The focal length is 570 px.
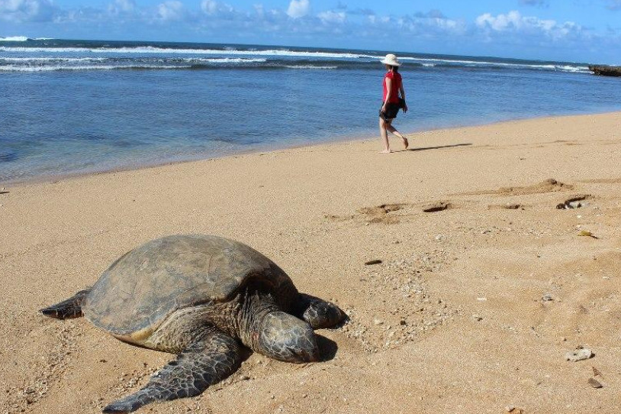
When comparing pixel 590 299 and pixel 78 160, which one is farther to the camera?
pixel 78 160

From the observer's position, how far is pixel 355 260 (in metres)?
5.09

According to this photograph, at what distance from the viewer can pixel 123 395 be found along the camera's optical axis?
3313 millimetres

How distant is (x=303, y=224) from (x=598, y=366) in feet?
11.4

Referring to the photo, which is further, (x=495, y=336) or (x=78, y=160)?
(x=78, y=160)

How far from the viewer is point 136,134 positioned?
41.8 ft

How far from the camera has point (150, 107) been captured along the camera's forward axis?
16.8 metres

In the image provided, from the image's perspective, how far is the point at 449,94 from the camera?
80.9 feet

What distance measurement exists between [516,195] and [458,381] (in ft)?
14.2

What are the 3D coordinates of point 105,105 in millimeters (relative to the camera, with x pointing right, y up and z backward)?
(-6108, 3036, -16916)

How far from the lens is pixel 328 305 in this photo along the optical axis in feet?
13.4

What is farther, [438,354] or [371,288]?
[371,288]

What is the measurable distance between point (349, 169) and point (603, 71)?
55475mm

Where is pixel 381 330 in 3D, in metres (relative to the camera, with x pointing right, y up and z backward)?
(0.48, -0.85, -3.88)

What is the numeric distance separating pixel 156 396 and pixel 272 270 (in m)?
1.31

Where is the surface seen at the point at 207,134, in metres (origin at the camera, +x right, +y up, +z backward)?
(-2.40, 1.67, -13.14)

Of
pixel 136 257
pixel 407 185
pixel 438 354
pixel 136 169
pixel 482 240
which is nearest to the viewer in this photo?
pixel 438 354

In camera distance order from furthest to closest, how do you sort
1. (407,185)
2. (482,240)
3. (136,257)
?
1. (407,185)
2. (482,240)
3. (136,257)

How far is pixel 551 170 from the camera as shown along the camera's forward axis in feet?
27.1

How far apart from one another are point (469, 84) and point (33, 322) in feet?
100

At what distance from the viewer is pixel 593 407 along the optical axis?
2.87 m

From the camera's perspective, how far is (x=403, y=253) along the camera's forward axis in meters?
5.13

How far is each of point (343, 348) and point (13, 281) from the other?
299 cm
